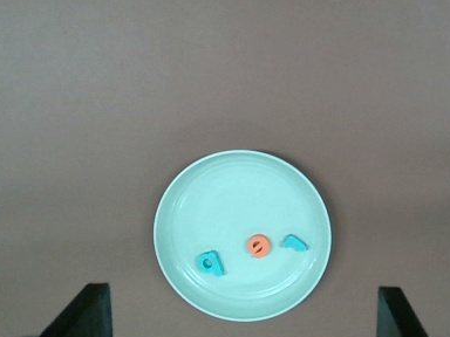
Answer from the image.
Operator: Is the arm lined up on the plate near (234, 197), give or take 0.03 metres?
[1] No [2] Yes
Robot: 1
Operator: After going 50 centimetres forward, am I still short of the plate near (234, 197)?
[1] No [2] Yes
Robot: 1
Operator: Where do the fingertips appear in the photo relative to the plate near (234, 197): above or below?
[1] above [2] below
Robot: 2
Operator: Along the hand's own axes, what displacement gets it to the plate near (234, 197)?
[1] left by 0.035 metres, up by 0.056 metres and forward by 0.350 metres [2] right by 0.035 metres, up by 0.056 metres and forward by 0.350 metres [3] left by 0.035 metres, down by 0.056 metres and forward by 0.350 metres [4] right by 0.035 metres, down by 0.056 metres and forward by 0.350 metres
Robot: 3
